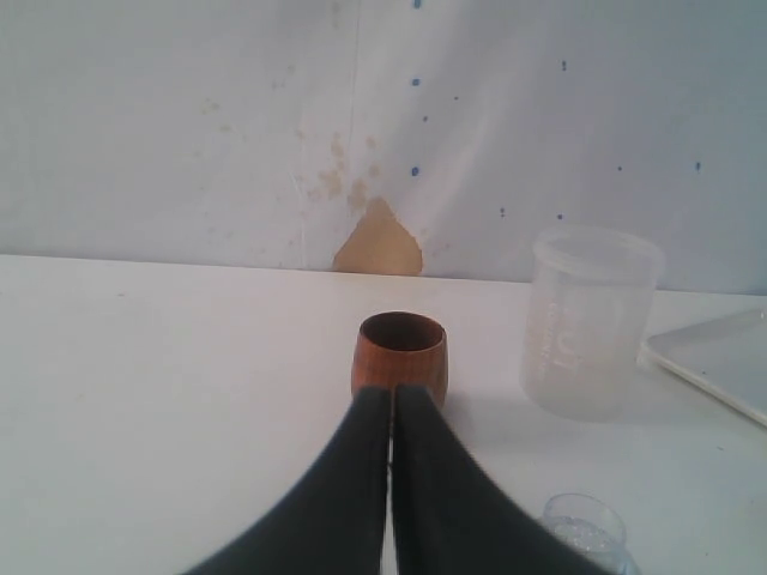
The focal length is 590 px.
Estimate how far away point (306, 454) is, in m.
0.42
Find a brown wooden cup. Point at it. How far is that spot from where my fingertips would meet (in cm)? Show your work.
Where the fingertips would meet: at (390, 419), depth ≈ 12.0 cm
Brown wooden cup: at (402, 355), depth ≈ 41.7 cm
Ahead = object depth - fingertip depth = 41.7 - 12.0 = 29.7 cm
Right of the fingertips ≈ 1.3 cm
Down from the fingertips ≈ 3.4 cm
Total distance = sqrt(ahead^2 + right^2 + down^2) = sqrt(29.7^2 + 1.3^2 + 3.4^2) = 29.9 cm
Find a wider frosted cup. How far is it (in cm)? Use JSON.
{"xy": [591, 316], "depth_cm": 45.2}
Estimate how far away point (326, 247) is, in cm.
75.0
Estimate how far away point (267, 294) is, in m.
0.69
